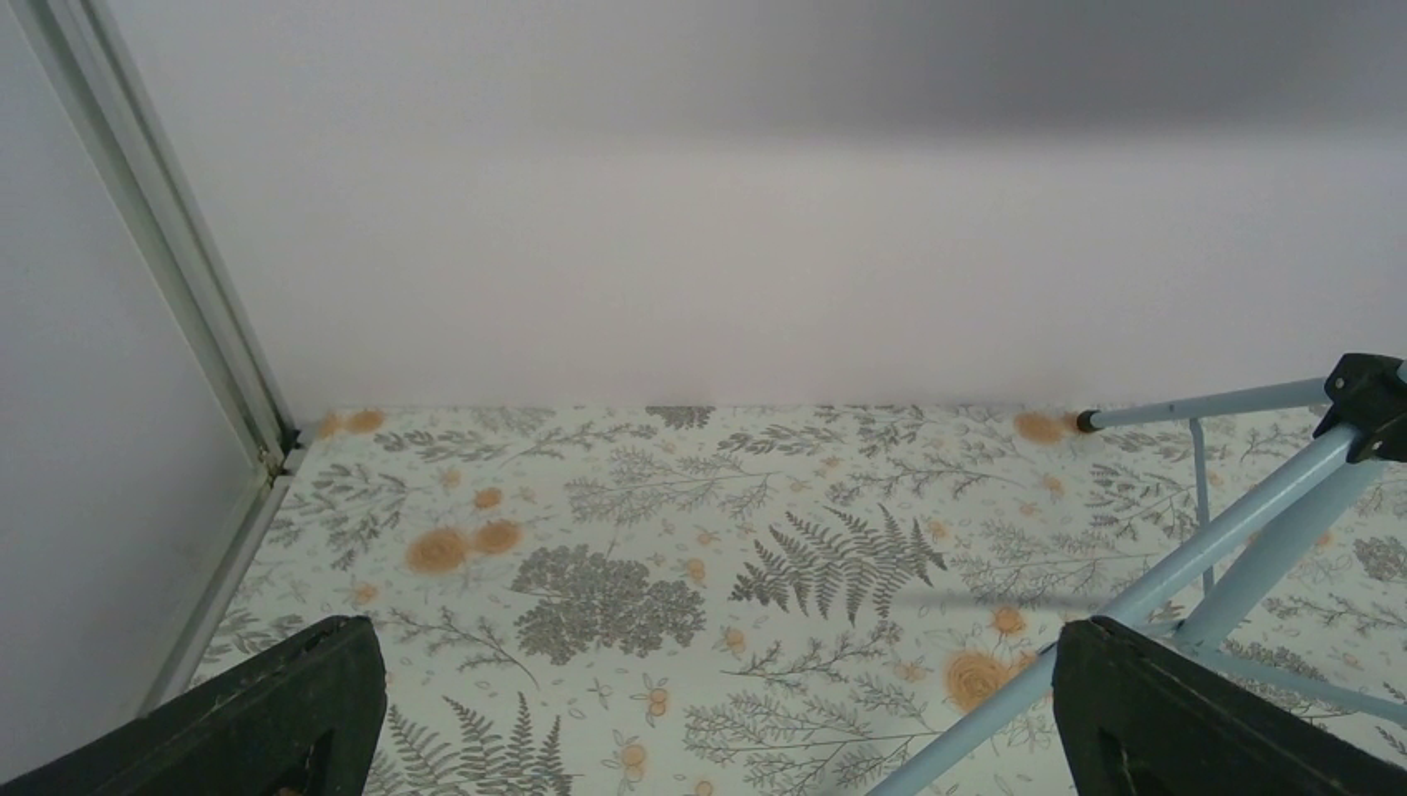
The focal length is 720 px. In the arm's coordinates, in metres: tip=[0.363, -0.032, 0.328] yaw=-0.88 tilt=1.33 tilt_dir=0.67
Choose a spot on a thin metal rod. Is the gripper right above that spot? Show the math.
Thin metal rod: pixel (1311, 465)
Going straight down, the gripper lands: below the image
Error right in the image ≈ 0.248 m
Error up in the image ≈ 0.157 m
Image right, in the arm's axes = (cos(yaw), sin(yaw)) = (cos(-0.88), sin(-0.88)) = (0.637, -0.771)
Image up, in the arm's axes = (-sin(yaw), cos(yaw)) = (0.771, 0.637)
Move = error right * image right + error up * image up = 0.248 * (0.637, -0.771) + 0.157 * (0.771, 0.637) = (0.279, -0.091) m
Goal = tip + move = (0.363, -0.032) + (0.279, -0.091) = (0.642, -0.123) m
Length of the move = sqrt(0.279^2 + (-0.091)^2) = 0.293 m
Lined up (within 0.02 m)? 0.293 >= 0.02, so no
